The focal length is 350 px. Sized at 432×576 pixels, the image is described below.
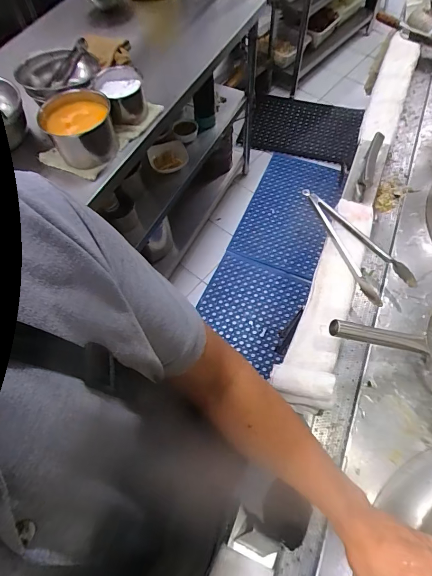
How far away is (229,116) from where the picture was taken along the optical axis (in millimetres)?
1630

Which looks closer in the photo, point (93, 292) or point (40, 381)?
point (40, 381)

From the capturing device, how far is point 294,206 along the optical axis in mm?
1974

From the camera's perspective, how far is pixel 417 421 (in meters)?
0.695

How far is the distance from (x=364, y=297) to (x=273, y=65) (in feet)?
6.625

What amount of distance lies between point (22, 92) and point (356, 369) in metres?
1.094

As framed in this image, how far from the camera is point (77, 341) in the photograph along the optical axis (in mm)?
220

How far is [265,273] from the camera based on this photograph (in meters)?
1.797

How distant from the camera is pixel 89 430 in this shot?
200mm

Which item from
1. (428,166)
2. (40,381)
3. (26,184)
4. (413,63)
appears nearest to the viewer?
(40,381)

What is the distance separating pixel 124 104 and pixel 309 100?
1896 mm

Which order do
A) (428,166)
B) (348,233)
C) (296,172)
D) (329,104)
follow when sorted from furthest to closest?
(329,104) → (296,172) → (428,166) → (348,233)

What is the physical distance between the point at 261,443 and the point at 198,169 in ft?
4.853

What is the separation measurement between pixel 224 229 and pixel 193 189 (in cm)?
28.6

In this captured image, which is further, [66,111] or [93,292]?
[66,111]

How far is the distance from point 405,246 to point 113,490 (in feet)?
3.004

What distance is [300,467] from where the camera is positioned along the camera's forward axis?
0.406m

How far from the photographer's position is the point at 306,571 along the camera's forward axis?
0.593 metres

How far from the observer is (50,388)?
19.2 cm

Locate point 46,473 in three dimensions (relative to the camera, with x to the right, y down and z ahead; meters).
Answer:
(-0.089, 0.097, 0.181)

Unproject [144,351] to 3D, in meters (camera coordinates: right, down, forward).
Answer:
(-0.057, 0.051, 0.275)

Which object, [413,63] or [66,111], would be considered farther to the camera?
[413,63]

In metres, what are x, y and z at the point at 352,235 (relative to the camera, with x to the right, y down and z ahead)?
(0.338, -0.131, 0.862)
